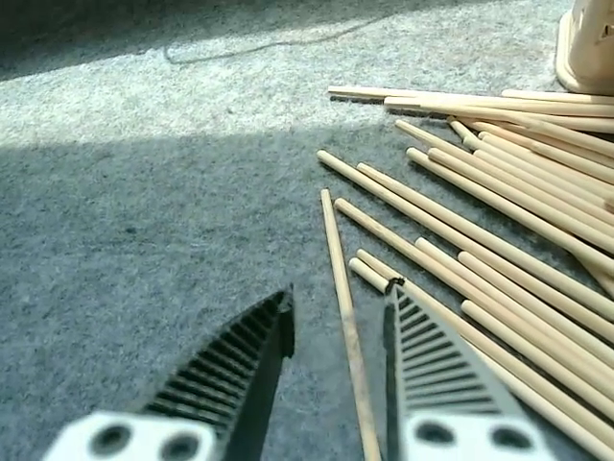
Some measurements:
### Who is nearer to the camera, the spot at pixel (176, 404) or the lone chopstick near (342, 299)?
The spot at pixel (176, 404).

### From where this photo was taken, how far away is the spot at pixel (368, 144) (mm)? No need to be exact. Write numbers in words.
Two hundred thirty-two millimetres.

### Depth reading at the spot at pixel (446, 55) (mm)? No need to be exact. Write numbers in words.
Two hundred fifty-seven millimetres.

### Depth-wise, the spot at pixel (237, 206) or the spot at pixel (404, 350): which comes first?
The spot at pixel (404, 350).

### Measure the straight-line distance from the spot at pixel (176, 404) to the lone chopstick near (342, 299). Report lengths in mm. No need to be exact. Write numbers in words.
One hundred nine millimetres.

